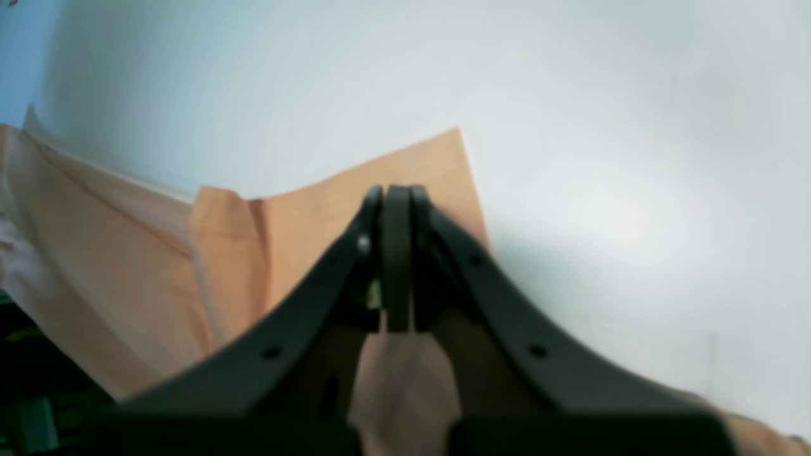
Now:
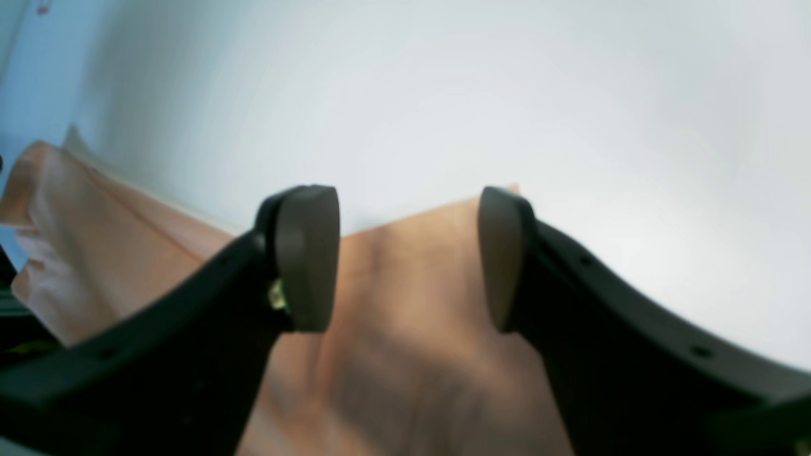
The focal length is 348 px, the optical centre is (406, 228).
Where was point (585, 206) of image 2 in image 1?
[526, 139]
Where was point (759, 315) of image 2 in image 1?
[708, 243]
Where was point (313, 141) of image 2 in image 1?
[251, 94]
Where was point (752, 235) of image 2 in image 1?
[700, 156]
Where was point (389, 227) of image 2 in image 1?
[330, 179]
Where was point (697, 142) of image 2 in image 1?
[642, 57]
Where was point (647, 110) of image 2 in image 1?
[589, 25]
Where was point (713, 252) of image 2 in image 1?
[660, 178]
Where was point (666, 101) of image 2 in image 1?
[609, 13]
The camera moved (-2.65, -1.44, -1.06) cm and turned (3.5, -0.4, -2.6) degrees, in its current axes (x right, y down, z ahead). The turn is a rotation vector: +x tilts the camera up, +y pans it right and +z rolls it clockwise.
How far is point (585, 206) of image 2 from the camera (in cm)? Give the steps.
Match in image 1: (526, 139)
Lens distortion: small
Corrected for the turn = (526, 139) rotated by (-3.5, 0.4, 2.6) degrees = (531, 167)
Disparity in x = 531 − 585 = -54 px
Pixels from centre = 531 − 406 = 125 px
Depth = (focal length × move right − pixels from centre × move ahead) ÷ disparity = (348 × (-2.65) − 125 × (-1.06)) ÷ (-54) = (-922.2 − (-132.5)) ÷ (-54) = -789.7 ÷ (-54) = 14.6 cm
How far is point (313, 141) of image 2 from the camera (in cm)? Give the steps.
Match in image 1: (251, 94)
Lens distortion: small
Corrected for the turn = (251, 94) rotated by (-3.5, 0.4, 2.6) degrees = (263, 112)
Disparity in x = 263 − 313 = -50 px
Pixels from centre = 263 − 406 = -143 px
Depth = (focal length × move right − pixels from centre × move ahead) ÷ disparity = (348 × (-2.65) − (-143) × (-1.06)) ÷ (-50) = (-922.2 − 151.58) ÷ (-50) = -1073.78 ÷ (-50) = 21.5 cm
